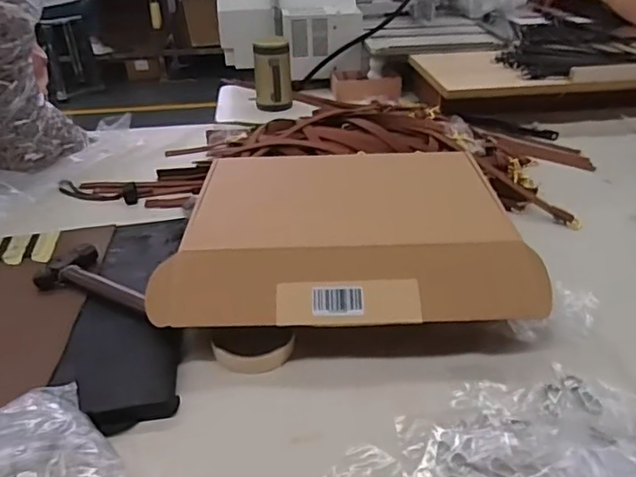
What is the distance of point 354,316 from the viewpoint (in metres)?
0.54

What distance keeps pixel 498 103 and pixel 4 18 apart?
937mm

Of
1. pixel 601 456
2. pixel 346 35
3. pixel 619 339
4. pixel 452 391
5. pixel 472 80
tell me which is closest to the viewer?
pixel 601 456

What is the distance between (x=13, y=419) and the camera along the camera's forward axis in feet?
1.49

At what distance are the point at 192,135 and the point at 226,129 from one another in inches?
3.21

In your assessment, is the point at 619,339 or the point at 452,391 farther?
the point at 619,339

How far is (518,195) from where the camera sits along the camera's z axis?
2.738ft

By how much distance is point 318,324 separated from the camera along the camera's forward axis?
1.764 feet

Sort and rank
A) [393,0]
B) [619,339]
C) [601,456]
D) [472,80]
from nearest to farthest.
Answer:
[601,456]
[619,339]
[472,80]
[393,0]

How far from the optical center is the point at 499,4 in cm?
168.6

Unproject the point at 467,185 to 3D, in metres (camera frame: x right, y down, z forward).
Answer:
(0.183, -0.064, 0.690)

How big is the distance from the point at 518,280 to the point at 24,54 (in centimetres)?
82.3

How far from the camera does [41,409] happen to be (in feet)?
1.52

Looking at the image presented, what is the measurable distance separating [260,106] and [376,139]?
1.824 feet

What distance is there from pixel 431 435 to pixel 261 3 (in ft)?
4.25

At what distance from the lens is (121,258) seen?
71.3 cm

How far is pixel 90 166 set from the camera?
97.9cm

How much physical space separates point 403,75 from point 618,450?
1149 mm

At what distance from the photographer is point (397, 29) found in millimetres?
1517

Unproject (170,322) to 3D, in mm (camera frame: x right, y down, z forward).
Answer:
(-142, 81, 544)

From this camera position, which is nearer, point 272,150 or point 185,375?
point 185,375

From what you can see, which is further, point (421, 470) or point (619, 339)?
point (619, 339)

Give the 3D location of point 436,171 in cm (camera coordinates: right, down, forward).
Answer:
(14.9, -8.4, 71.0)
